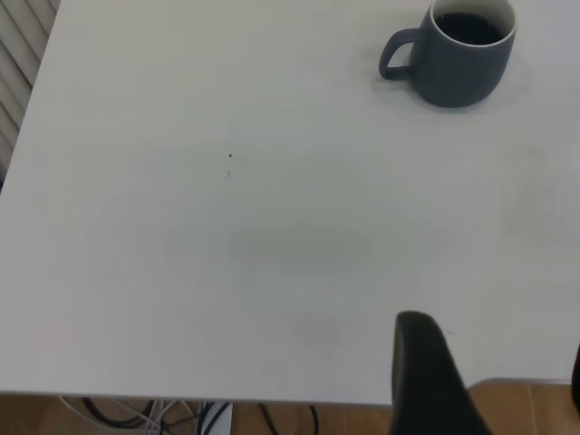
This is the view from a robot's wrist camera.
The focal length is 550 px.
Work out whether the spot at x=162, y=410 or the spot at x=232, y=184 is the more distant one.
spot at x=162, y=410

Find the distance between the spot at x=220, y=96 and the camera. (in centimeters) Number only.
57.2

What's the z-distance of the spot at x=303, y=91 from the camera? (in centimeters) Number only.
57.5

Range to the spot at x=508, y=416? (in centimeters) Number only.
106.5

In the actual world, the spot at x=303, y=91 is how far from the spot at x=508, y=416? (in centimeters) Number only.
80.7

